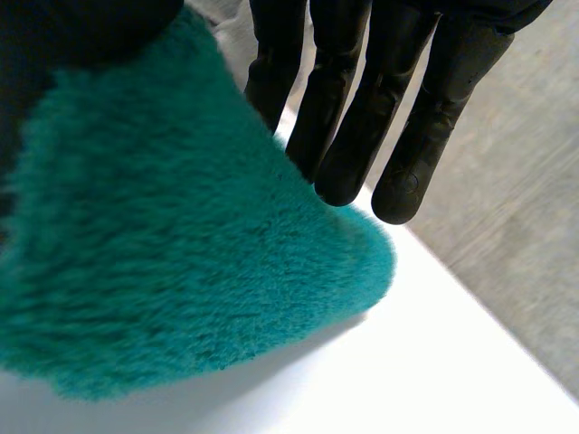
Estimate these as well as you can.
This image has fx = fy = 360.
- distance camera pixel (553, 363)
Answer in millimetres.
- approximately 456 mm
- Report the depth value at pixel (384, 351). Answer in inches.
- approximately 7.9 in
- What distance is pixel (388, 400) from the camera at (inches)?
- approximately 6.6 in
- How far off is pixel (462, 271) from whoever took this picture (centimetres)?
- approximately 54.0 cm
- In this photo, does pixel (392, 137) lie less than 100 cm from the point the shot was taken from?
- yes
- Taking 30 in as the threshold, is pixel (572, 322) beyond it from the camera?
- no
